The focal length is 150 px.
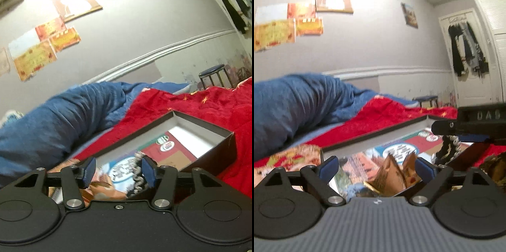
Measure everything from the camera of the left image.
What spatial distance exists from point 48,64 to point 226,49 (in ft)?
7.978

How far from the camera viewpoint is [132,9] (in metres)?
1.301

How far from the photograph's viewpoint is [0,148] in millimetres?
474

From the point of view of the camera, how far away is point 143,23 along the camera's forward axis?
1.344 m

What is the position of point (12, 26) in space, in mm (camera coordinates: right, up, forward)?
(-1188, 1062, 962)

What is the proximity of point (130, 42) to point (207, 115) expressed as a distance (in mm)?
1289

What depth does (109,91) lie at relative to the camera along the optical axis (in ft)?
2.884

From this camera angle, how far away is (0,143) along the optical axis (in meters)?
0.487

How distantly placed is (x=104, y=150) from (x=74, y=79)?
1.028m

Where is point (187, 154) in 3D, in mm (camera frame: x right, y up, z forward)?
(106, -48, 237)

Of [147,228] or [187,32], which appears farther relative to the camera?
[187,32]

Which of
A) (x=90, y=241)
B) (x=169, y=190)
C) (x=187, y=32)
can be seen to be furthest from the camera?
(x=187, y=32)

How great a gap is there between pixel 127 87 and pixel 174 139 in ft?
2.307

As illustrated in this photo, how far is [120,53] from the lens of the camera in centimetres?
130.1

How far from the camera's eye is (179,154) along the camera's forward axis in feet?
0.824

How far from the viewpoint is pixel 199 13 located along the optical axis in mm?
1564

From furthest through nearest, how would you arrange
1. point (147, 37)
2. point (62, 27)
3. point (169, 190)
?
1. point (147, 37)
2. point (62, 27)
3. point (169, 190)

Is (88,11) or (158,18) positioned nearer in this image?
(88,11)

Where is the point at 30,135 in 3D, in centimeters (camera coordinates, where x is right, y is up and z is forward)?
(-41.1, -4.3, 55.4)

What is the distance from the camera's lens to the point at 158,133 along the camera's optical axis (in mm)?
367

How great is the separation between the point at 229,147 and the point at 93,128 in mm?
742

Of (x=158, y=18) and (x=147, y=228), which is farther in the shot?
(x=158, y=18)

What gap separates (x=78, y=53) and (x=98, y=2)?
704 mm
